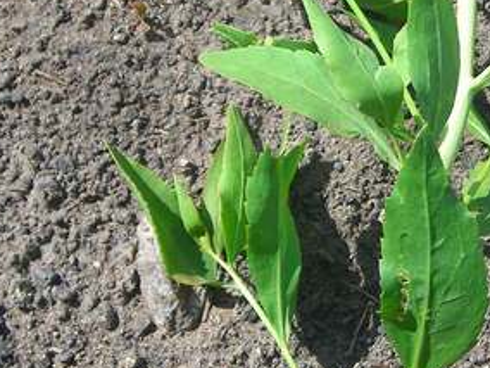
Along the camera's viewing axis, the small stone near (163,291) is 18.4 in out.
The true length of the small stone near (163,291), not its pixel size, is 1.2 in.
